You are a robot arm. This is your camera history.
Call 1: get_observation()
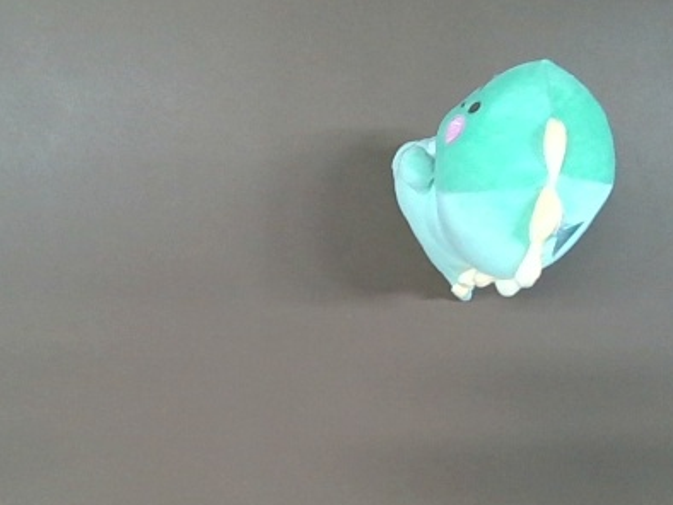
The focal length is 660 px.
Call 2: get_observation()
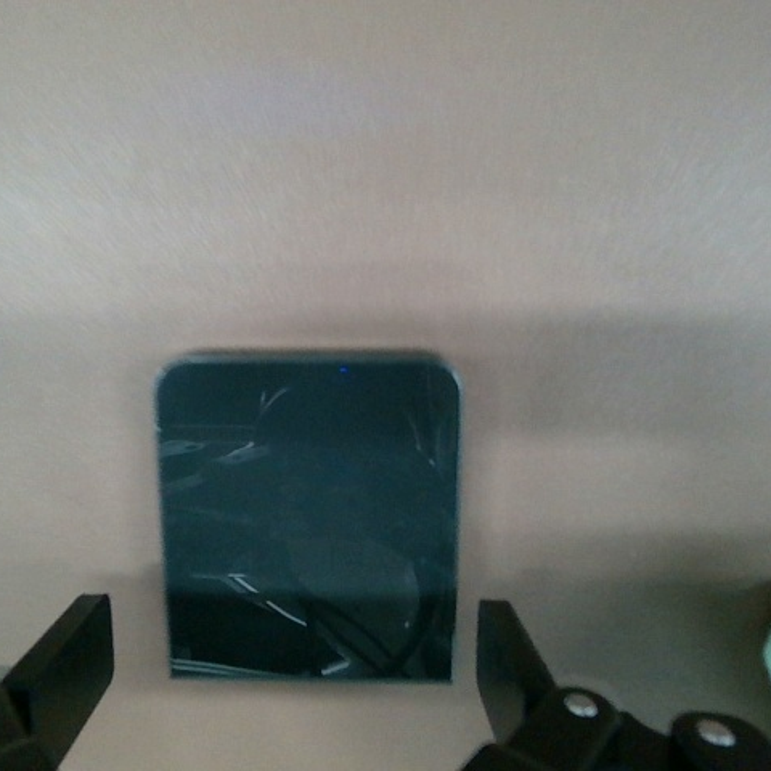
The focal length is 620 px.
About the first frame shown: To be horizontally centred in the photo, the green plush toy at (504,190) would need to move left.
